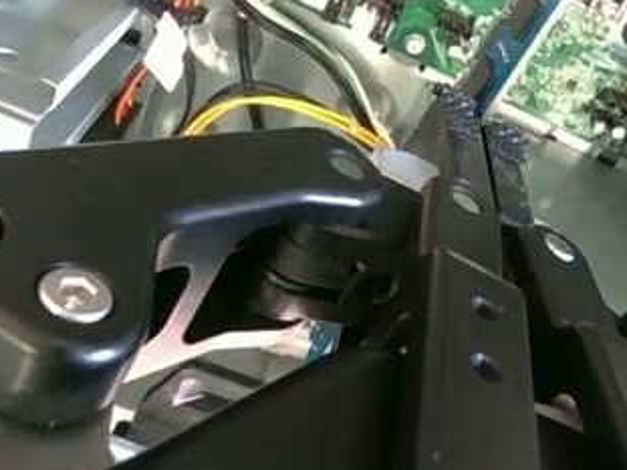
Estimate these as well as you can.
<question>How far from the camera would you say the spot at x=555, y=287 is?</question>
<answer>Depth: 4.4 inches.</answer>
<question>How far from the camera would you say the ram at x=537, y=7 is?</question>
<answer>Depth: 6.7 inches.</answer>
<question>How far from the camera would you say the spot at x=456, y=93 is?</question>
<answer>Depth: 6.7 inches.</answer>
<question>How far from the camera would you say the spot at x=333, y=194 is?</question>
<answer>Depth: 4.3 inches.</answer>
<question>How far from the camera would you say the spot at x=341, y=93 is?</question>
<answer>Depth: 13.1 inches.</answer>
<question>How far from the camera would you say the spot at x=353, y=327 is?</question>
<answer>Depth: 4.4 inches.</answer>
